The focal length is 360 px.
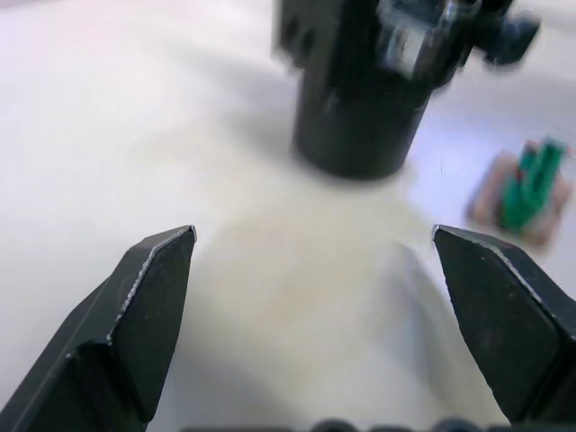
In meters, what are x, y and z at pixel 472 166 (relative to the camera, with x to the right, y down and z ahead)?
(0.079, -0.019, 0.152)

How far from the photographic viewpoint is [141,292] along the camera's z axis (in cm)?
6.7

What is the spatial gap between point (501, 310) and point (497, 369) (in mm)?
13

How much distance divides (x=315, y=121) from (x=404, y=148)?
0.120 ft

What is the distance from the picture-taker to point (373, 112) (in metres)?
0.12

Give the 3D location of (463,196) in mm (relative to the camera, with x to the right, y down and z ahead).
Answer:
(69, -6, 139)

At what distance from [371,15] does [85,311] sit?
3.65 inches

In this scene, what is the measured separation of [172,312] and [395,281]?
67 mm

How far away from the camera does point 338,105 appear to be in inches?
4.66

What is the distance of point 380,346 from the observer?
97 mm

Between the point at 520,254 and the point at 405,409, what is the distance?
0.05 metres

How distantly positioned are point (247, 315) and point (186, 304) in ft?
0.06

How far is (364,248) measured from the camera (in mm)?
119

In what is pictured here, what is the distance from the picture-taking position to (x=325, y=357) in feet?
0.31

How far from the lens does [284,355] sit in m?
0.09

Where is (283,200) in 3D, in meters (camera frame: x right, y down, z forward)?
(-0.001, -0.005, 0.131)

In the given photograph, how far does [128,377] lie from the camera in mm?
61

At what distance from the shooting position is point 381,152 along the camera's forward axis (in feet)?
0.43

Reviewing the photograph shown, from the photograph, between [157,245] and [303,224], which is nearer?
[157,245]

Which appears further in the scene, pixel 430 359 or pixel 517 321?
pixel 430 359
